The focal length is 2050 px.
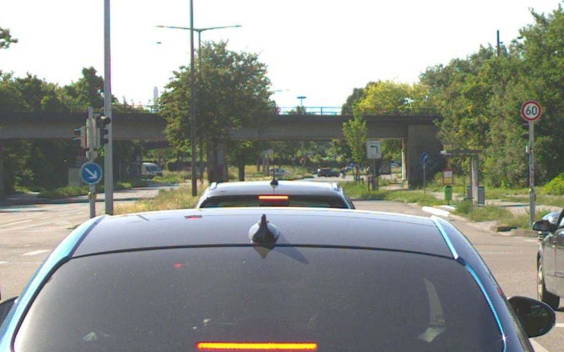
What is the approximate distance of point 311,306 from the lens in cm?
473

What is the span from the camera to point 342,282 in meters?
5.16

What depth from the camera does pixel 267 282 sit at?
201 inches

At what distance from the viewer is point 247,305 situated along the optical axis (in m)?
4.68

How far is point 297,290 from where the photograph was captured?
5.16 m

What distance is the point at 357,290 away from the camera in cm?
519
